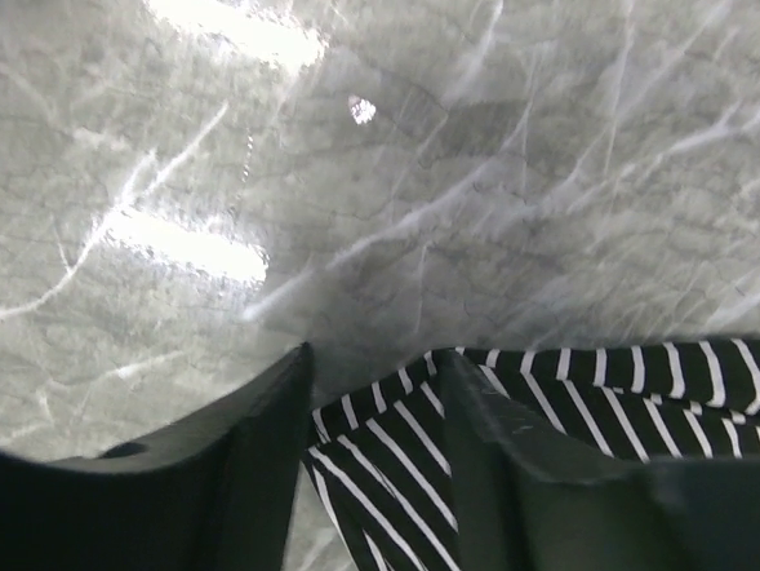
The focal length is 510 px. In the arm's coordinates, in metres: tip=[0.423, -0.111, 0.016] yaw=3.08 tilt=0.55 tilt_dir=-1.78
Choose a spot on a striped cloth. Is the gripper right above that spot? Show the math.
Striped cloth: at (725, 398)
Spot straight below the gripper: (375, 353)
Gap right in the picture ≈ 0.108 m
Gap up in the picture ≈ -0.013 m
Picture right, in the arm's axes = (cos(yaw), sin(yaw)) = (cos(3.08), sin(3.08)) = (-0.998, 0.062)
Picture up, in the arm's axes = (-sin(yaw), cos(yaw)) = (-0.062, -0.998)
Move = gap right · picture right + gap up · picture up = 0.108 · (-0.998, 0.062) + (-0.013) · (-0.062, -0.998) = (-0.107, 0.020) m
Goal = tip + move = (0.423, -0.111) + (-0.107, 0.020) = (0.316, -0.091) m
Length of the move = √((-0.107)² + 0.020²) = 0.109 m
Lined up (within 0.02 m)? 0.109 ≥ 0.02, so no
